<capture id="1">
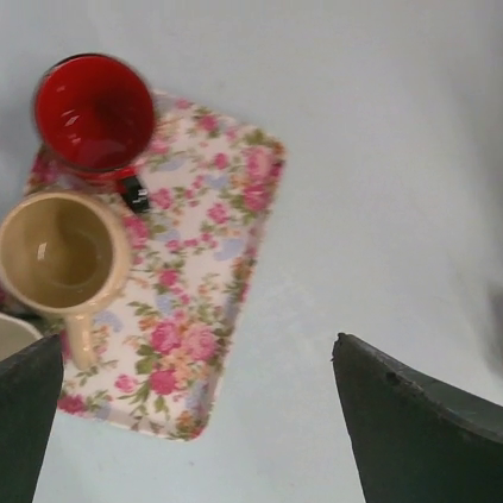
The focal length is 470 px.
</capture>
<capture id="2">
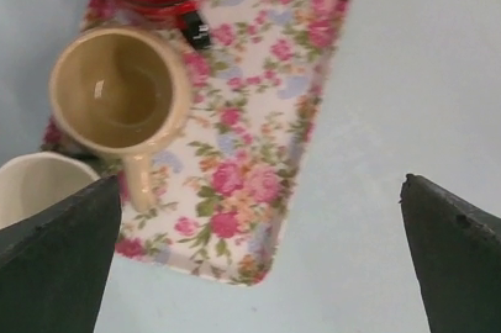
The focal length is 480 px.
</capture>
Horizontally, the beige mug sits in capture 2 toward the left.
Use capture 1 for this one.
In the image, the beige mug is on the left.
